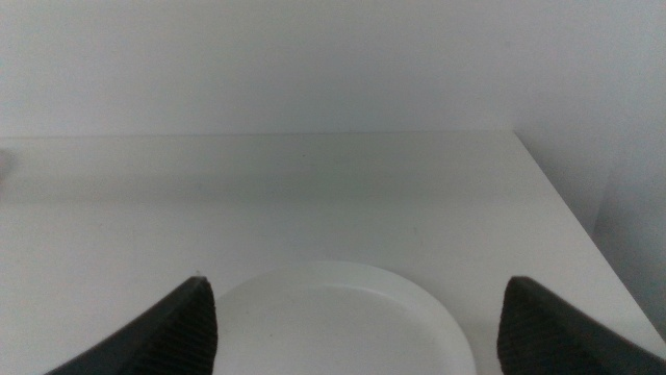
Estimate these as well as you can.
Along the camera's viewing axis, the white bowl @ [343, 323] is 32.8 centimeters out.
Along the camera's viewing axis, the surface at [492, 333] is 32.2 centimeters out.
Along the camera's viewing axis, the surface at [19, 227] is 45.5 centimeters out.
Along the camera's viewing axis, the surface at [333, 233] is 43.3 centimeters out.
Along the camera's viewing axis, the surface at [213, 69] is 60.2 centimeters out.
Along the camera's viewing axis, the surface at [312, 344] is 31.3 centimeters out.
